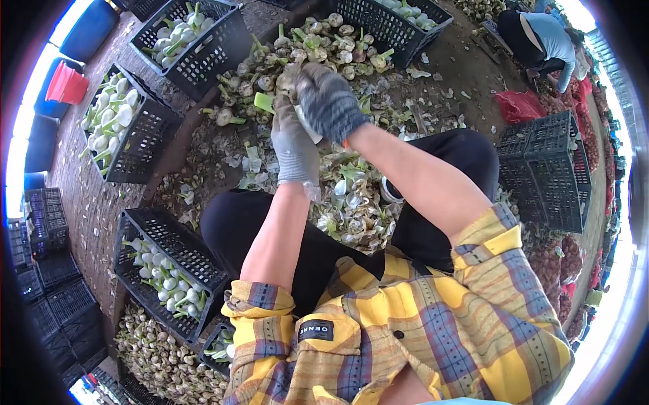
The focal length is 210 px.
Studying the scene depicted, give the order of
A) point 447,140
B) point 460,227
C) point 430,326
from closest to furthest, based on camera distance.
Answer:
point 430,326 → point 460,227 → point 447,140

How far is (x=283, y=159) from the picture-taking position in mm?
259

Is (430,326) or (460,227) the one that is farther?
(460,227)

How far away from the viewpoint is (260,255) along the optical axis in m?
0.262

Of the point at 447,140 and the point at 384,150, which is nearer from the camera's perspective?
the point at 384,150

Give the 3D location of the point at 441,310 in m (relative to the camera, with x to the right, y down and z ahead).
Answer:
(0.123, 0.119, 0.176)

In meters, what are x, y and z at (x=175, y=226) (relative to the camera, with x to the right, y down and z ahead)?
(-0.582, 0.102, 0.647)

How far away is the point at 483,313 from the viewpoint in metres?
0.137

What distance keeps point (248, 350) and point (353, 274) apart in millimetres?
236

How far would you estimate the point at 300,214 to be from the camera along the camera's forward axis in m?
0.287

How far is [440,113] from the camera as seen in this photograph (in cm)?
72.4

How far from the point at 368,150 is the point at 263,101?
157 millimetres

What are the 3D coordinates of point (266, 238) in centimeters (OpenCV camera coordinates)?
(-7.9, 5.1, 26.5)

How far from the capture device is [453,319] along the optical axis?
0.155 meters

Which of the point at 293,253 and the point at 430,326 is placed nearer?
the point at 430,326

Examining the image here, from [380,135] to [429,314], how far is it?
0.692 feet

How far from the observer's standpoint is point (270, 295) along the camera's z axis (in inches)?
9.47

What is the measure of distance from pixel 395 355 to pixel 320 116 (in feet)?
0.922

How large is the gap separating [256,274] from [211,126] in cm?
68.9

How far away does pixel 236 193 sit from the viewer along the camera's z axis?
0.304m

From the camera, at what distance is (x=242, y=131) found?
0.689m

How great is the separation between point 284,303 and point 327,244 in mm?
156

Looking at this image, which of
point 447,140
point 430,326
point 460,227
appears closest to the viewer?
point 430,326
